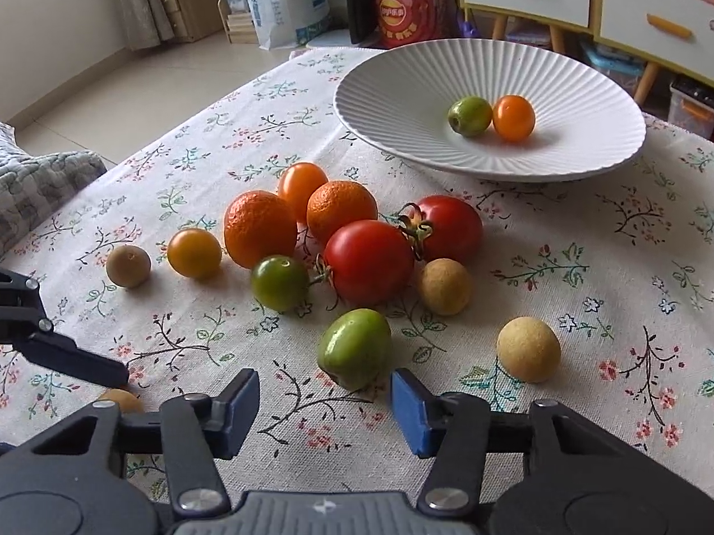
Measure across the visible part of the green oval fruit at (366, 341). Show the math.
True span ≈ 3.1 cm
Endpoints: (331, 377), (387, 321)
Span in the image = sqrt((387 - 331)^2 + (377 - 321)^2) = 79 px
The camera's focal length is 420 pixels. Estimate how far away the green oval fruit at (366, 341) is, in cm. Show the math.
Distance = focal length * true span / span in the image = 420 * 3.1 / 79 = 16.5 cm
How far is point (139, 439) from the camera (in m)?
0.085
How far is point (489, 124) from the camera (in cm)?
26.3
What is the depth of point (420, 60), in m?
0.296
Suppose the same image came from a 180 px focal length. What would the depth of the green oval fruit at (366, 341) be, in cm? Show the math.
Distance = focal length * true span / span in the image = 180 * 3.1 / 79 = 7.1 cm
